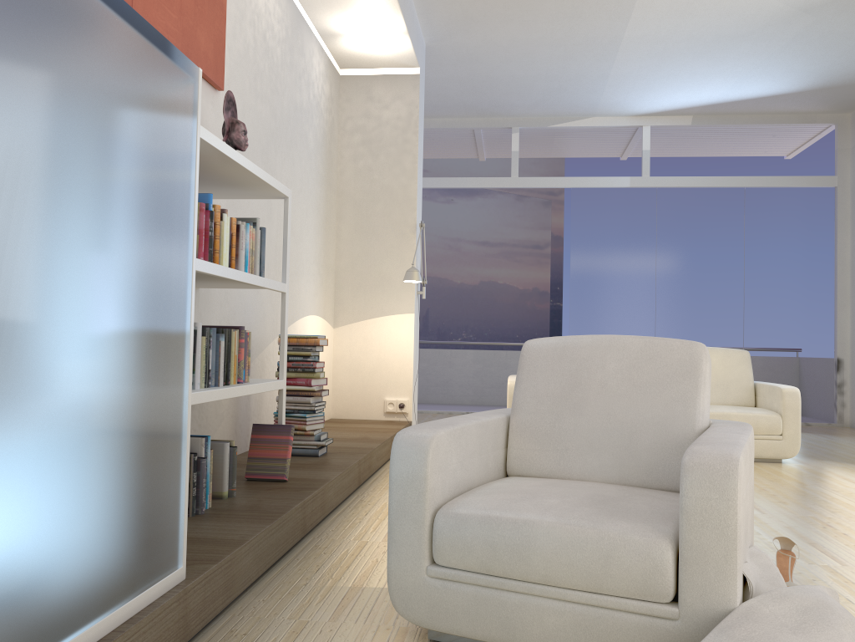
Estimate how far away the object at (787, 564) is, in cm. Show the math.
Opposite edges: (784, 536), (790, 586)
Physical span ≈ 17.4 cm
Span in the image = √((790 - 784)² + (586 - 536)²) = 50 px
Focal length ≈ 740 px
Distance from the camera = focal length × physical span / span in the image = 740 × 17.4 / 50 = 257.5 cm
